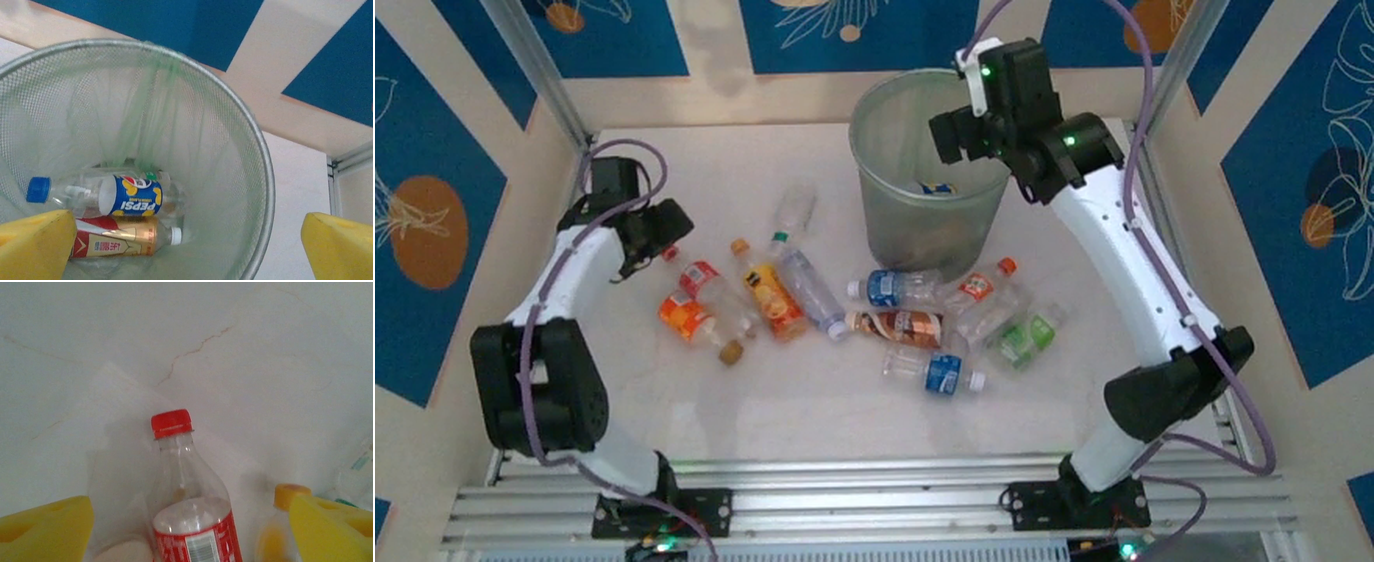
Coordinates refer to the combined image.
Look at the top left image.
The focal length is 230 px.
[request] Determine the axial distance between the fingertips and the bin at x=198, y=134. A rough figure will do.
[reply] Around 20 cm forward.
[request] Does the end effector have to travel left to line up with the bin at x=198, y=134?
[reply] No
